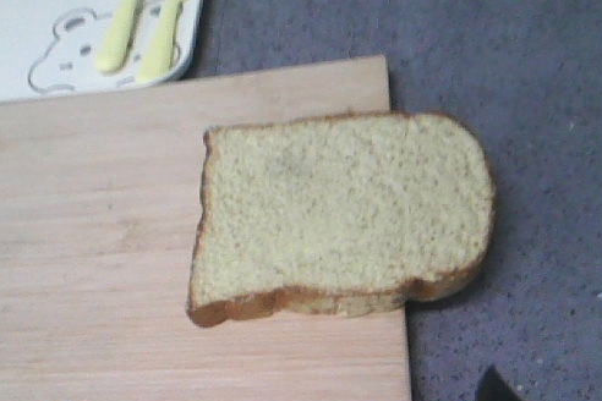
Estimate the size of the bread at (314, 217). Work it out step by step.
Real span: about 13.8 cm
Edge pixels: (198, 226), (492, 204)
Span in the image = sqrt((492 - 198)^2 + (226 - 204)^2) = 295 px
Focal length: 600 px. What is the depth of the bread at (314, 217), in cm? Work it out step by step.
Depth = focal length * real span / span in the image = 600 * 13.8 / 295 = 28.1 cm
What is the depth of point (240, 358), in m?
0.278
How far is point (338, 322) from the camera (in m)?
0.276
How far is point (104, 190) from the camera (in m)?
0.347
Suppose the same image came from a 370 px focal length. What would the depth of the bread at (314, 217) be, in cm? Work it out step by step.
Depth = focal length * real span / span in the image = 370 * 13.8 / 295 = 17.3 cm
